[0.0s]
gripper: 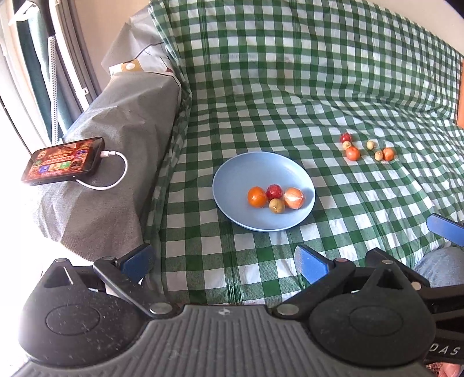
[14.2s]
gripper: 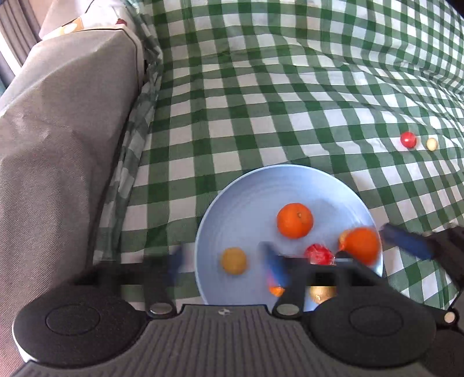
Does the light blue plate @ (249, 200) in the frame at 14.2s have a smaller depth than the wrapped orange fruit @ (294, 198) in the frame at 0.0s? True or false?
True
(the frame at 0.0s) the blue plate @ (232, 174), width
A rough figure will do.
Around 198mm
